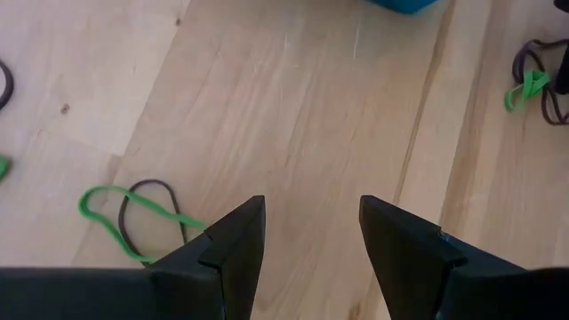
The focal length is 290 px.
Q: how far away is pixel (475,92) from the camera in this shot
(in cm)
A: 25.3 centimeters
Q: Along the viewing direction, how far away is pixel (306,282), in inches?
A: 7.8 inches
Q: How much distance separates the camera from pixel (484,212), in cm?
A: 24.8 centimeters
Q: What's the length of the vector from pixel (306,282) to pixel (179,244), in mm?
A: 88 millimeters
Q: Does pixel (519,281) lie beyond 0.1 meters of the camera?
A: Nope
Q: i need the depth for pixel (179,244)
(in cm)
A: 17.6 centimeters
